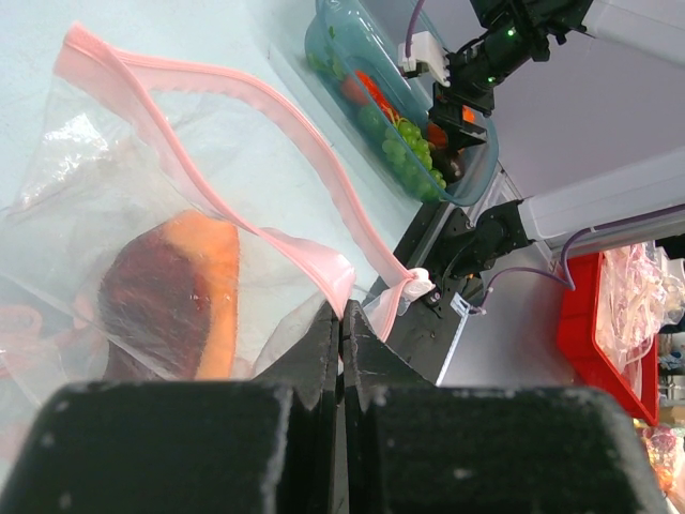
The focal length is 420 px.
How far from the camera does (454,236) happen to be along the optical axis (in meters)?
0.667

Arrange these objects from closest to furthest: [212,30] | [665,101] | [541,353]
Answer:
[212,30] → [665,101] → [541,353]

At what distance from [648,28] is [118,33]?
52.6 cm

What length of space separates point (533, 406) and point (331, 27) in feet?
2.239

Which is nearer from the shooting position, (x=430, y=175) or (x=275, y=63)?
(x=275, y=63)

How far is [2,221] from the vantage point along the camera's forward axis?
0.317 meters

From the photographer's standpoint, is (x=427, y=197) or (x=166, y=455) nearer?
(x=166, y=455)

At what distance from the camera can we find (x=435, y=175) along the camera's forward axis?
61.6 cm

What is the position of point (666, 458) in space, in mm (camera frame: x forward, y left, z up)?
(1142, -881, -546)

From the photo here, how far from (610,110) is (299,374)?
80.3 centimetres

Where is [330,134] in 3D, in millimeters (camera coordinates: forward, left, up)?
(565, 22, 170)

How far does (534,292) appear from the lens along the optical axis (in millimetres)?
815

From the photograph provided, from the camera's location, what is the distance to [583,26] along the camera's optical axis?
44.6cm

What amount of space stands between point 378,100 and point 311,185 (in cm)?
17.4

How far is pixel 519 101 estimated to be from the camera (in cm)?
74.3

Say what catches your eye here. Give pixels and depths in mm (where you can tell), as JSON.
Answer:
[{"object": "red bin", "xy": [610, 322], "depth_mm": 850}, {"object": "pink zipper strip", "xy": [247, 96]}]

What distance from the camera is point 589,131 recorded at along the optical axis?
0.729 m

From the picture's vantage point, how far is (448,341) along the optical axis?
610mm
